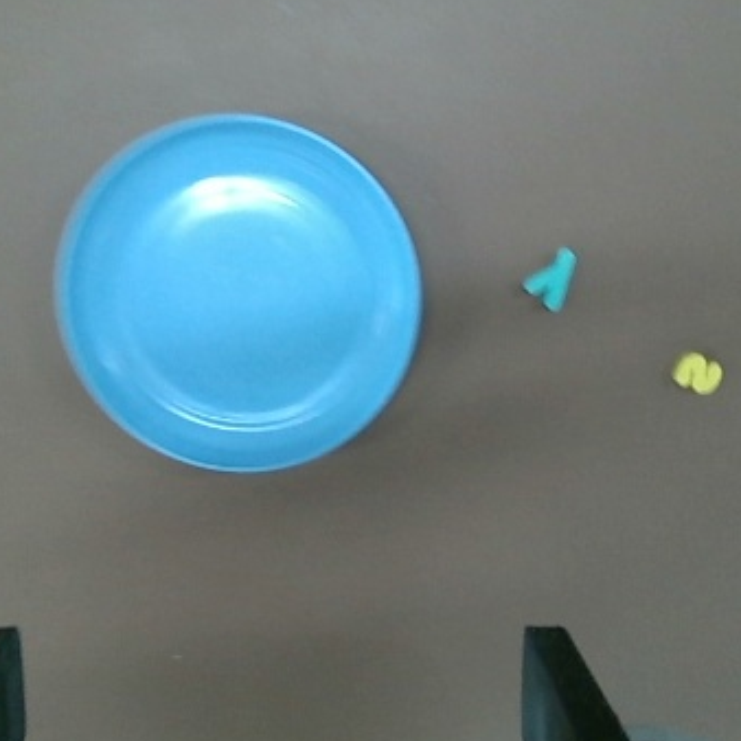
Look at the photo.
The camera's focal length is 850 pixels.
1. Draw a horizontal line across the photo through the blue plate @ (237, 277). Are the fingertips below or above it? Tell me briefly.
In the photo, the fingertips are below the blue plate @ (237, 277).
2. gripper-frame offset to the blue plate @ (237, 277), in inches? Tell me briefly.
Roughly 1.6 inches left, 2.4 inches up and 12.7 inches forward.
